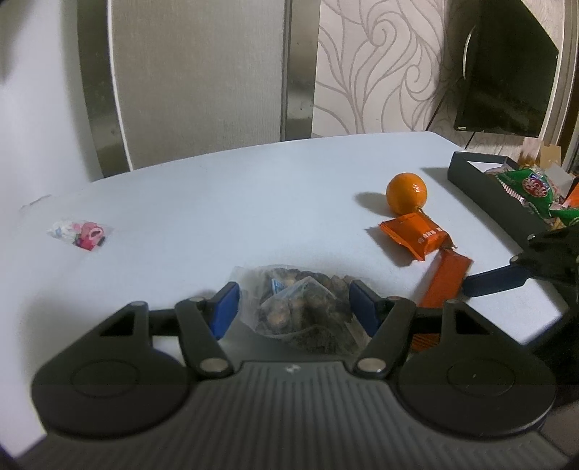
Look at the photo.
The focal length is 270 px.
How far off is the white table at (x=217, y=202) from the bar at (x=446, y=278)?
22.7 cm.
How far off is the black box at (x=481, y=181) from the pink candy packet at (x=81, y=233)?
46.9 cm.
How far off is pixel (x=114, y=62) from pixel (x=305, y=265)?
39.8 cm.
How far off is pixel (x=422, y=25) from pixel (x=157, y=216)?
70.2 cm.
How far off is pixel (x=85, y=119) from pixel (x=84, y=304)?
37.8 cm.
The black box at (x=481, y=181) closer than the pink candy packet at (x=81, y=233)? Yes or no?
No.
